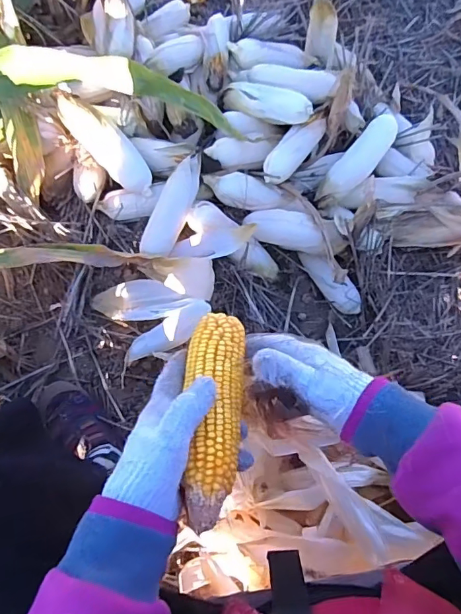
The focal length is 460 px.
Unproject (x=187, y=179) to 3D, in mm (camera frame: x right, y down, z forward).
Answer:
(-77, -231, 831)

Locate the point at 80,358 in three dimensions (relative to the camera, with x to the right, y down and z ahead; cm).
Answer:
(-26.7, 9.2, 81.9)

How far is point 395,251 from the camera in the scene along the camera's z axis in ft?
2.94

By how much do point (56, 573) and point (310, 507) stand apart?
409 mm

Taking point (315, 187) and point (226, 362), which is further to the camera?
point (315, 187)

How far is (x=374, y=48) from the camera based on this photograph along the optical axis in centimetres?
108.1

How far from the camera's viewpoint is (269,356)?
1.273 ft

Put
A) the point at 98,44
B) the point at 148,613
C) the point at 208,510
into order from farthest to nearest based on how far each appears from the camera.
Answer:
the point at 98,44, the point at 208,510, the point at 148,613

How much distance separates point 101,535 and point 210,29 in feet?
3.17

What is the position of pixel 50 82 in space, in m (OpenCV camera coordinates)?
(-0.326, -0.406, 0.831)

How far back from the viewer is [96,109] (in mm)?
837

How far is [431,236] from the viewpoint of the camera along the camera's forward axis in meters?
0.89

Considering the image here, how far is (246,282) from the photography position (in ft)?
2.83

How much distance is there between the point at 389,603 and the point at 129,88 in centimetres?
88.7

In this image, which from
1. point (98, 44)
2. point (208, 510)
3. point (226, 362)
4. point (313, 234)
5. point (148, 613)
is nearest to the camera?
point (148, 613)

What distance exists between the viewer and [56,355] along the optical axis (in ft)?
2.70

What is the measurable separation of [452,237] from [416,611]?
715mm

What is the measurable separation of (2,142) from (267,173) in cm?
48.7

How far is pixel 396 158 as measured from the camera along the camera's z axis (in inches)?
36.90

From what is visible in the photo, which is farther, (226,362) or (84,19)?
(84,19)

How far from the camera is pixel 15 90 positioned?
817 mm

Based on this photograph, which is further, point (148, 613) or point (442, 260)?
point (442, 260)

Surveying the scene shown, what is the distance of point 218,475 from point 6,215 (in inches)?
21.62
